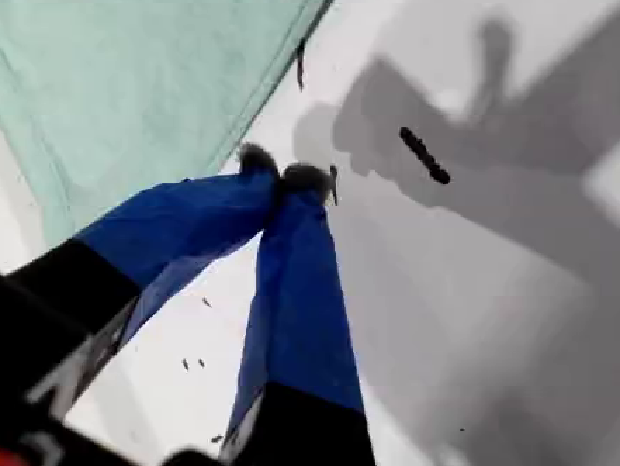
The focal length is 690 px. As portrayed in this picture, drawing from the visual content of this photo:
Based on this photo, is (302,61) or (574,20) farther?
(302,61)

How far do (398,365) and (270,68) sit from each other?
0.082m

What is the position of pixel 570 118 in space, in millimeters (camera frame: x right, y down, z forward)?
(47, -21, 129)

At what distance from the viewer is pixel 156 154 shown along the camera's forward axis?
0.732 ft

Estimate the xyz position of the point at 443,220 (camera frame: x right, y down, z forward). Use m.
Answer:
(0.029, -0.003, 0.153)

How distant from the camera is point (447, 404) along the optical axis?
164 mm

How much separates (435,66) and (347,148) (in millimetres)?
31

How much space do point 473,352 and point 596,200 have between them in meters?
0.045

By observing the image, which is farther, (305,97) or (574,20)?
(305,97)

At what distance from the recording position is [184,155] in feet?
0.698

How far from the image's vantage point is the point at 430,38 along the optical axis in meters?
0.144

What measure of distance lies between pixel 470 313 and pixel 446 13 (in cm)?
6.3

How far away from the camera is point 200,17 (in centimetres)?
19.1

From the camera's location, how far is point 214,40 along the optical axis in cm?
18.9

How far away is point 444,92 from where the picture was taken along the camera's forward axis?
14.5 cm

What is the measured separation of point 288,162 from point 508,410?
0.080 m

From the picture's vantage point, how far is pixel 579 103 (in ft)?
0.416

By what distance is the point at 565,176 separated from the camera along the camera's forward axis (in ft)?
0.433

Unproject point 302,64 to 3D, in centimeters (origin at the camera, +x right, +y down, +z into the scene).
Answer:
(-0.2, -4.1, 17.1)

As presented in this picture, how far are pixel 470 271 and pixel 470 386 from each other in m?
0.028
